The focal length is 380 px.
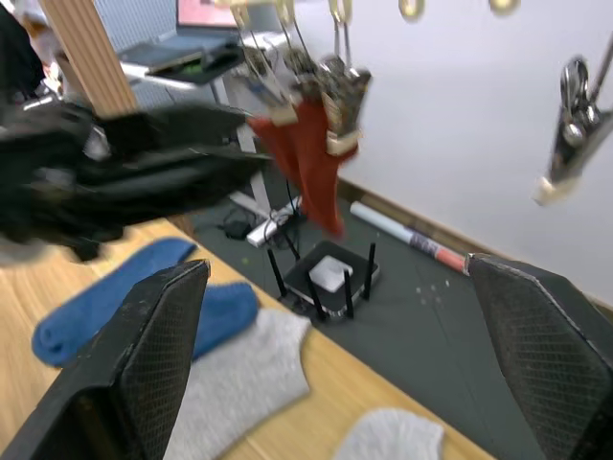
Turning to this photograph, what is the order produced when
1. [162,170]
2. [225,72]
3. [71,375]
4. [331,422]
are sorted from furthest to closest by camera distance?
[225,72]
[331,422]
[162,170]
[71,375]

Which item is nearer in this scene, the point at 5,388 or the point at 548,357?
the point at 548,357

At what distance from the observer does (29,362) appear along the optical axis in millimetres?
371

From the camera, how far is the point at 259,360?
345mm

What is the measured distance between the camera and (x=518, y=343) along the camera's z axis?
80 mm

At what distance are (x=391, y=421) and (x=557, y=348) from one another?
26.0cm

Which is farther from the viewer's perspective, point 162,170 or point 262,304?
point 262,304

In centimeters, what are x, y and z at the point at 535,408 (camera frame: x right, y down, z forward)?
(4.7, 3.7, 7.5)

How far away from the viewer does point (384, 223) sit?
1464mm

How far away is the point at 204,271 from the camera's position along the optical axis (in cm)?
10.2

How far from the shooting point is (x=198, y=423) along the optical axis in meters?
0.31

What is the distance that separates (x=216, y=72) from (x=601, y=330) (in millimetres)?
1137

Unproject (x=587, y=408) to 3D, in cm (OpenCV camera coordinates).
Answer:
(4.7, 3.0, 6.1)

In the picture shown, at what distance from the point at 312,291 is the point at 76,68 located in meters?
0.86

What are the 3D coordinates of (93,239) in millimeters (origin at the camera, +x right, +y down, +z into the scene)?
(-93, 6, 161)

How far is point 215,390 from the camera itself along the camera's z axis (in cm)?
32.7

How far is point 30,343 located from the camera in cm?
38.7

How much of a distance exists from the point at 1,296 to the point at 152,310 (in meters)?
0.50

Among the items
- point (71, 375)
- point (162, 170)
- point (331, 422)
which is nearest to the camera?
point (71, 375)

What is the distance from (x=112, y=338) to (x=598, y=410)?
82 mm

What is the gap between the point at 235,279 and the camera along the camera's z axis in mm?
421

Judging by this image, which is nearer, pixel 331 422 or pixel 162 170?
pixel 162 170
